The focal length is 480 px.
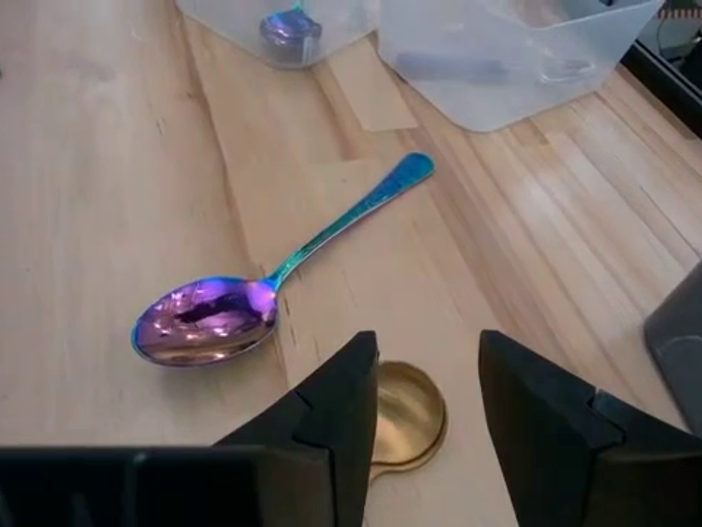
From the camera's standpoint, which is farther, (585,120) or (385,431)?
(585,120)

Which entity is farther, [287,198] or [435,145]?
[435,145]

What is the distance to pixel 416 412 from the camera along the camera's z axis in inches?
8.18

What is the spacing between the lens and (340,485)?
6.3 cm

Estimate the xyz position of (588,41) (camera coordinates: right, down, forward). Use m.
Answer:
(0.173, -0.161, 0.331)

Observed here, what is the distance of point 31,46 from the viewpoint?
0.33 meters

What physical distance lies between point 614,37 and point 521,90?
0.316 ft

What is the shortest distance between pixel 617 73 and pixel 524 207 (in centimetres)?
24.4

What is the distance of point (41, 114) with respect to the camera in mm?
290

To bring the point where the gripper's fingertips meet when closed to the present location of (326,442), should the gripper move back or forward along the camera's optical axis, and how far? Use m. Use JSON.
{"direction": "back", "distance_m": 0.049}

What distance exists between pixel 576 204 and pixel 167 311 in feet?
0.86

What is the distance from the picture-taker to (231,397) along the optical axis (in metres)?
0.21

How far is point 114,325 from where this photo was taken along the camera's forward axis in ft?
0.72

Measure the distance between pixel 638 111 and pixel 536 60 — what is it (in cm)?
15.6

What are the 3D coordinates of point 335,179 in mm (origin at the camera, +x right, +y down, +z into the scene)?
(-9, -51, 294)

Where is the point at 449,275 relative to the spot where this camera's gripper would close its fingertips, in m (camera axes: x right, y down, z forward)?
(0.036, -0.012, 0.155)

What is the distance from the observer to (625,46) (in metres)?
0.37

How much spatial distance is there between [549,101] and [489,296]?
7.88 inches

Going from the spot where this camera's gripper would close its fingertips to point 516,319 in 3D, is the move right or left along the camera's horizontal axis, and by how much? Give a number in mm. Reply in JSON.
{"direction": "right", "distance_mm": 70}

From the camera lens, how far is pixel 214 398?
0.21 metres

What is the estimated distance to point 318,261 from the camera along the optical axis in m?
0.26

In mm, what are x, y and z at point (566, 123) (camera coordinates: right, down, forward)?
(174, -113, 370)

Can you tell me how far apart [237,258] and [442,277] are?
110 mm

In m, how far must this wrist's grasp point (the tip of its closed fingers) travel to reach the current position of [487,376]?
0.01

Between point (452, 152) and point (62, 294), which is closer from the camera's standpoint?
point (62, 294)

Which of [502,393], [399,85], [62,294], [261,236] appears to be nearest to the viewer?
[502,393]

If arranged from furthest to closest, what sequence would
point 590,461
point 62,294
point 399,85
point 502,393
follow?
point 399,85 > point 62,294 > point 502,393 > point 590,461
